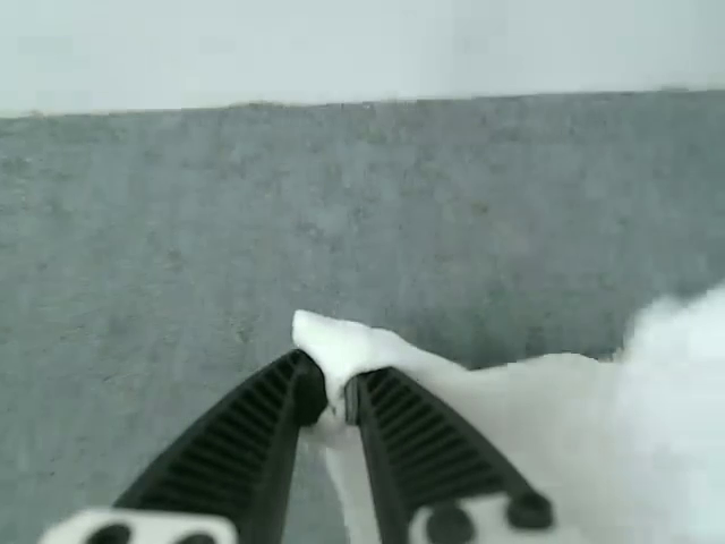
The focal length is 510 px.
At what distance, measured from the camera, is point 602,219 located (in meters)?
0.330

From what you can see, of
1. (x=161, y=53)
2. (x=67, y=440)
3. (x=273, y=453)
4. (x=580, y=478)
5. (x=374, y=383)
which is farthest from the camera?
(x=161, y=53)

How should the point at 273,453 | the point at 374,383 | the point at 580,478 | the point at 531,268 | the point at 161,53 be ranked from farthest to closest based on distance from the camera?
the point at 161,53, the point at 531,268, the point at 580,478, the point at 374,383, the point at 273,453

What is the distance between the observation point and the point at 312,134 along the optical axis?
39.3 cm

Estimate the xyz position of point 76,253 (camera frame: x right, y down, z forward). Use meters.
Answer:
(-0.187, -0.014, 0.338)

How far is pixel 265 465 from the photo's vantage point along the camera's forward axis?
93mm

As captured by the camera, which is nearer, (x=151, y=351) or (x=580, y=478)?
(x=580, y=478)

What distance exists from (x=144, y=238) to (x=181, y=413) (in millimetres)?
131

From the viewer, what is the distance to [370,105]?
405 mm

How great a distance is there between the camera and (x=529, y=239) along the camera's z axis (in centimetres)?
32.3

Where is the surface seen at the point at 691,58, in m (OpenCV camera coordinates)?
(0.242, -0.158, 0.375)

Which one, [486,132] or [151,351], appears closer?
[151,351]

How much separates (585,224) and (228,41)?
0.272m

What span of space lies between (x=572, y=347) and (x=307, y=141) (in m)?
0.237

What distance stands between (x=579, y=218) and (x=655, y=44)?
5.91 inches

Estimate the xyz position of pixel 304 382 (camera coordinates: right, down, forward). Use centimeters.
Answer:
(-1.3, 2.5, 12.0)

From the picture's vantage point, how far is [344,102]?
39.9 centimetres

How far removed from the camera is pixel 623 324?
286 millimetres

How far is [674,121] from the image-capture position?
1.243 ft

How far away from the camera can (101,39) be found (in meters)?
0.355

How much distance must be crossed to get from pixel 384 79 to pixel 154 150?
0.597 feet

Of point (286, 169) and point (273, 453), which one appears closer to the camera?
point (273, 453)

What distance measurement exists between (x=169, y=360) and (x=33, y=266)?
12.6cm
